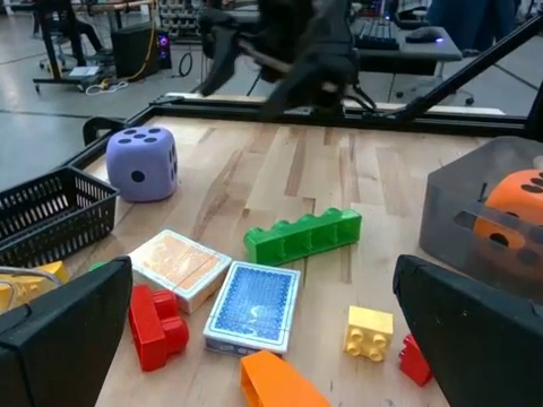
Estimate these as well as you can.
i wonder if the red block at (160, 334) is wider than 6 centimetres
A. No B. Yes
A
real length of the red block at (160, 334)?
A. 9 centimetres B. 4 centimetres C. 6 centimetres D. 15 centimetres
C
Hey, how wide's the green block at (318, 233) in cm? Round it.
4 centimetres
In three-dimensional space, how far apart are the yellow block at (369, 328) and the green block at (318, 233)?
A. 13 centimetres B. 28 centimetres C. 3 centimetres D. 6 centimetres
A
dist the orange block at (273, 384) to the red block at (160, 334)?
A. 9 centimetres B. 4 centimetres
A
